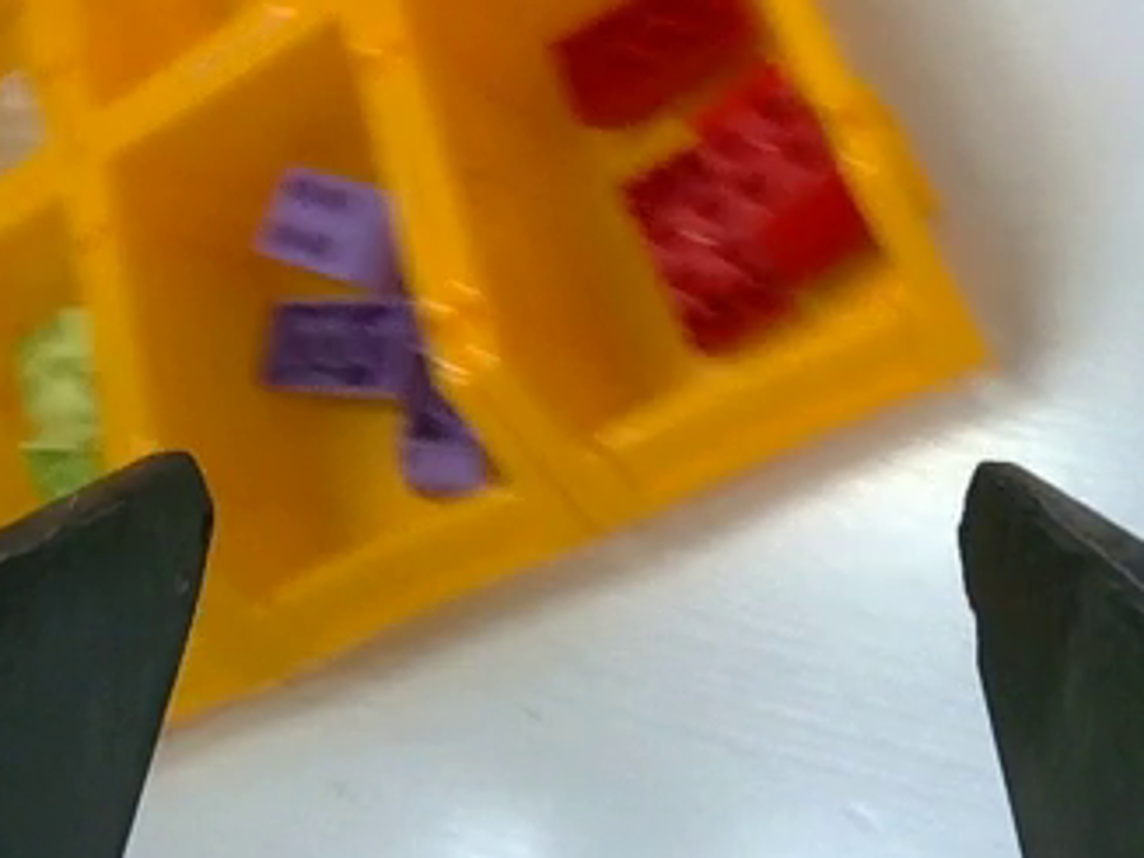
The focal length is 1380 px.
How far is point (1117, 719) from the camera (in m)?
0.101
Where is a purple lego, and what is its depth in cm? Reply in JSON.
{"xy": [323, 225], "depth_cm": 44.6}
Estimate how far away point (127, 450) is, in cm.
41.2
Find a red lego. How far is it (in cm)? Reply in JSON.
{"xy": [624, 64], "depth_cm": 42.5}
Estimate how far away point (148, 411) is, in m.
0.414
